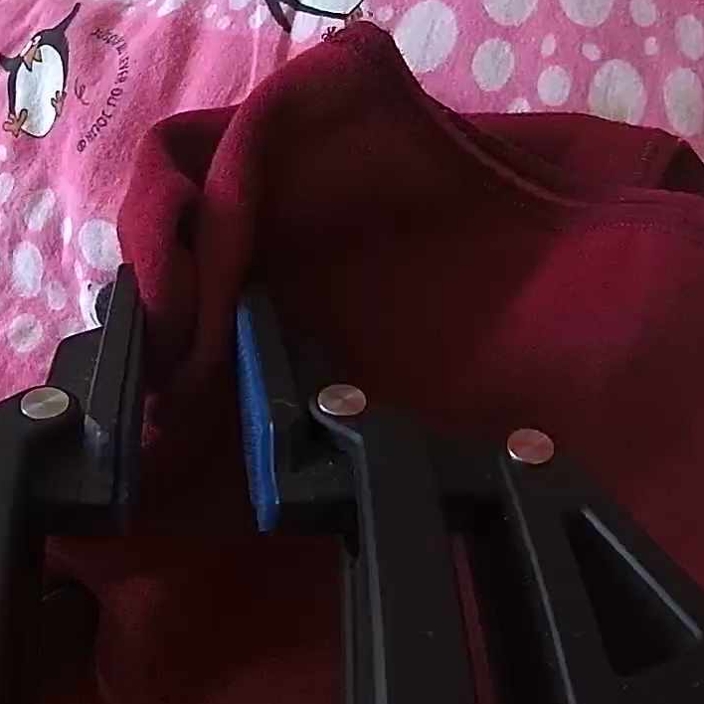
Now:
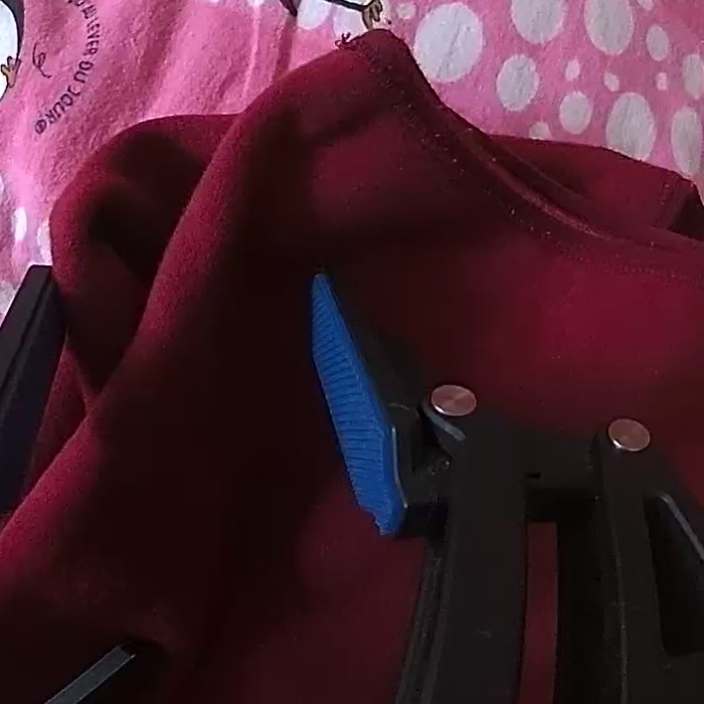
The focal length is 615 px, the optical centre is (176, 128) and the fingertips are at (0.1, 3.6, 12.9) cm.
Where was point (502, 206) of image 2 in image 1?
[477, 180]
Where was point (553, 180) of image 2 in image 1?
[524, 151]
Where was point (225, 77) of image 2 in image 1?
[230, 90]
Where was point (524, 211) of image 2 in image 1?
[497, 183]
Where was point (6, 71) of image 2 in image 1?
[54, 103]
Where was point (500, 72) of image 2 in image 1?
[475, 56]
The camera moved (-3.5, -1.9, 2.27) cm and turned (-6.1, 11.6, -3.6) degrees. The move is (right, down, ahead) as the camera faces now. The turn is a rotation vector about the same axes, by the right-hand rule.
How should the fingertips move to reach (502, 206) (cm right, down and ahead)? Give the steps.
Same point in image 1: (477, 180)
Lens distortion: too large to triangulate
Estimated depth ~ 12.1 cm
Right of the camera ~ 7.2 cm
Down from the camera ~ 1.7 cm
From the fingertips = (right, down, depth) - fingertips = (7.2, 1.7, 12.1) - (0.1, 3.6, 12.9) = (7.1, -1.9, -0.8) cm
Would closing now pinch that exact spot? no
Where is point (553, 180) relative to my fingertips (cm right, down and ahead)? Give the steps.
Same point in image 1: (524, 151)
Lens distortion: too large to triangulate
Estimated depth ~ 12.7 cm
Right of the camera ~ 9.0 cm
Down from the camera ~ 1.2 cm
From the fingertips = (right, down, depth) - fingertips = (9.0, 1.2, 12.7) - (0.1, 3.6, 12.9) = (8.9, -2.4, -0.2) cm
Would closing now pinch that exact spot? no
